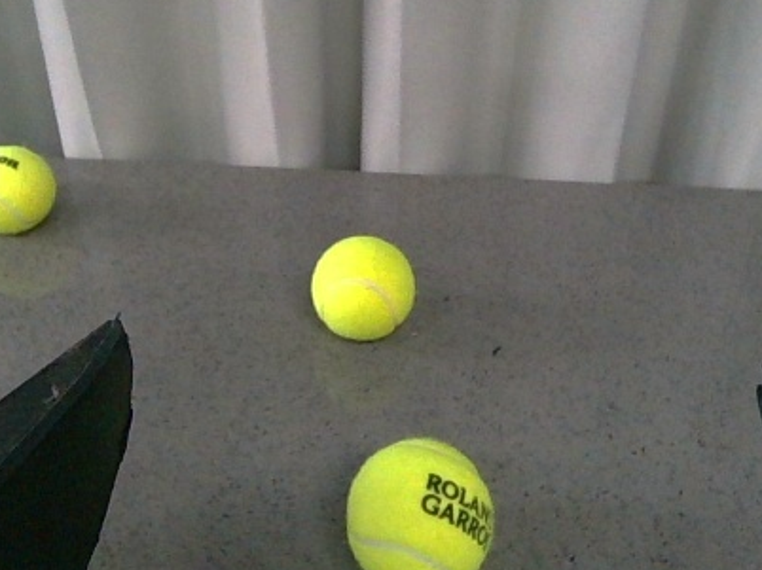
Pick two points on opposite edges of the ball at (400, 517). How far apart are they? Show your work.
Physical size ≈ 6.6 cm
Endpoints: (347, 517), (493, 517)
Size in the image = 493 - 347 = 146 px
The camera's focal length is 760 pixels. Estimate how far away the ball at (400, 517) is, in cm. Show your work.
Distance from the camera = focal length · physical size / size in the image = 760 · 6.6 / 146 = 34.4 cm
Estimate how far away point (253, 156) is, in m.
0.709
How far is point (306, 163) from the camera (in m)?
0.713
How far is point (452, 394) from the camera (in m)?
0.461
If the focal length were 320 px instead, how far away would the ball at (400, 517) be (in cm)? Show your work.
Distance from the camera = focal length · physical size / size in the image = 320 · 6.6 / 146 = 14.5 cm
